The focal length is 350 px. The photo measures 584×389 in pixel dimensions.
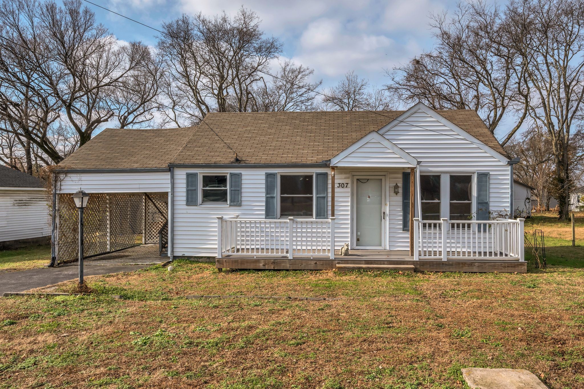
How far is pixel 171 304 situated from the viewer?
6.21m

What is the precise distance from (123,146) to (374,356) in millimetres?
11490

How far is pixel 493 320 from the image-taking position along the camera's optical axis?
5254mm

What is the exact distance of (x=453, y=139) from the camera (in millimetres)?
9781

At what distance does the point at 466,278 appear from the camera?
809 cm

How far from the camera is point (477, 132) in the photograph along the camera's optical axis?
35.6 feet

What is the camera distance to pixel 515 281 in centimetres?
769

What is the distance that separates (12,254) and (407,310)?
628 inches

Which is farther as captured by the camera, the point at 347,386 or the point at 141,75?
the point at 141,75

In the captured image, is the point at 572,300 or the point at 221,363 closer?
the point at 221,363

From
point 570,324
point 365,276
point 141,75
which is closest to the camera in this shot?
point 570,324

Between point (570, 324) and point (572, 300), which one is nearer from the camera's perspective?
point (570, 324)

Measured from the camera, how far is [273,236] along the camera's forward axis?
9992mm

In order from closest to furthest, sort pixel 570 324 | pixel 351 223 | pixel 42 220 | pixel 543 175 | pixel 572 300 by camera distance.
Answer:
pixel 570 324, pixel 572 300, pixel 351 223, pixel 42 220, pixel 543 175

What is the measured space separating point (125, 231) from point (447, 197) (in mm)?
11837

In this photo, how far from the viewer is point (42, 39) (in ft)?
66.2

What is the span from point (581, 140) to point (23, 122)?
132 ft

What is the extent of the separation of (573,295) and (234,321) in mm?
6267

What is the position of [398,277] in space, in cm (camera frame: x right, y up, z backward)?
(245, -193, -810)

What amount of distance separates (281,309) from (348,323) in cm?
123

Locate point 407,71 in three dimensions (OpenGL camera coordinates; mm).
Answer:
(8897, 9504, -27188)

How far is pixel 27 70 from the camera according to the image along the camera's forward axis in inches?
783

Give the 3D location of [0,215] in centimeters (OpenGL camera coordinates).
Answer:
(-1312, -92, -1580)
